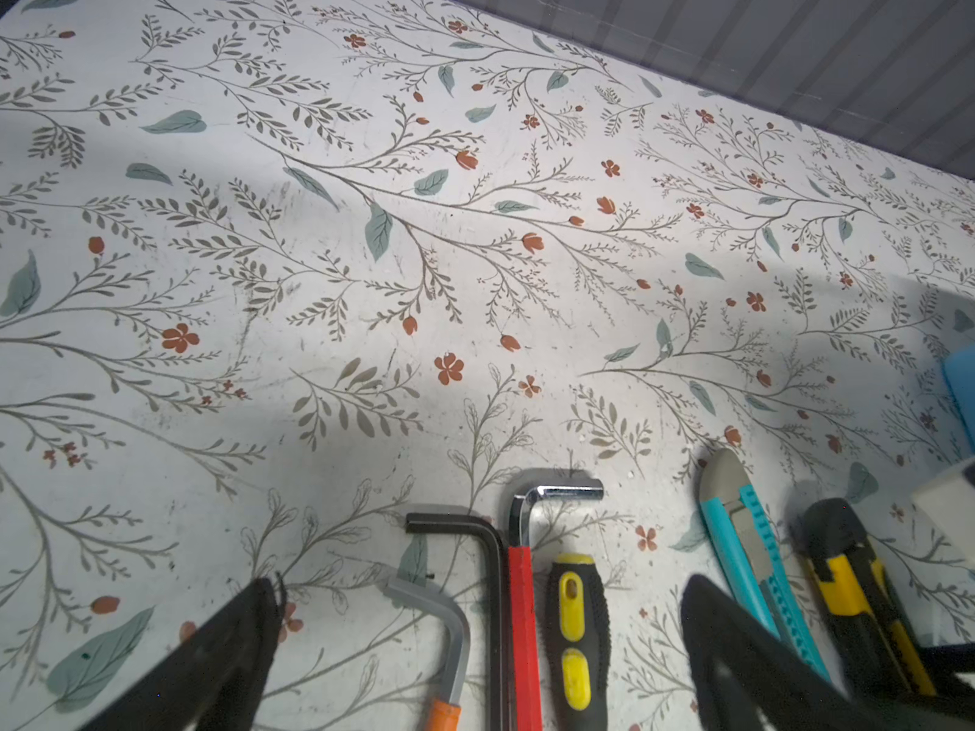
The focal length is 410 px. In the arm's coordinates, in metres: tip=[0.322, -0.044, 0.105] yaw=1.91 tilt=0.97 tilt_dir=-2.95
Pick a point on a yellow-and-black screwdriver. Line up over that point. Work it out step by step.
Yellow-and-black screwdriver: at (577, 630)
Where the gripper would land: (430, 601)
Gap right in the image ~ 0.058 m
Gap up in the image ~ -0.010 m
Image right, in the arm's axes = (cos(yaw), sin(yaw)) = (cos(1.91), sin(1.91)) = (-0.333, 0.943)
Image up, in the arm's axes = (-sin(yaw), cos(yaw)) = (-0.943, -0.333)
Move = gap right * image right + gap up * image up = 0.058 * (-0.333, 0.943) + (-0.010) * (-0.943, -0.333) = (-0.010, 0.058) m
Target = tip + move = (0.322, -0.044) + (-0.010, 0.058) = (0.312, 0.014) m
Length of the move = sqrt((-0.010)**2 + 0.058**2) = 0.059 m
Lined up to begin with (within 0.02 m)? 0.059 >= 0.02, so no
